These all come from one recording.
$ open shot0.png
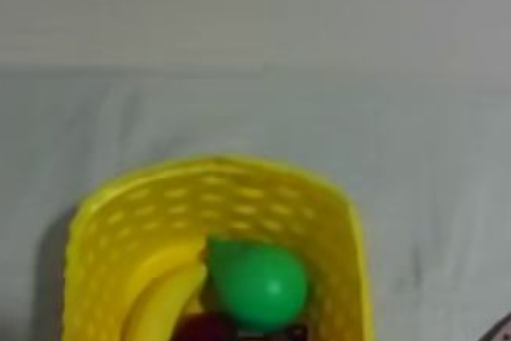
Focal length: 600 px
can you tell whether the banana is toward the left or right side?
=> left
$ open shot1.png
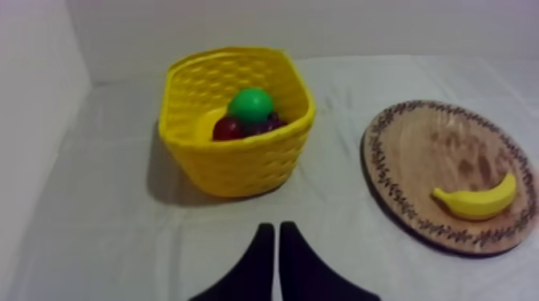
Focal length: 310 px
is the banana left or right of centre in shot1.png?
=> right
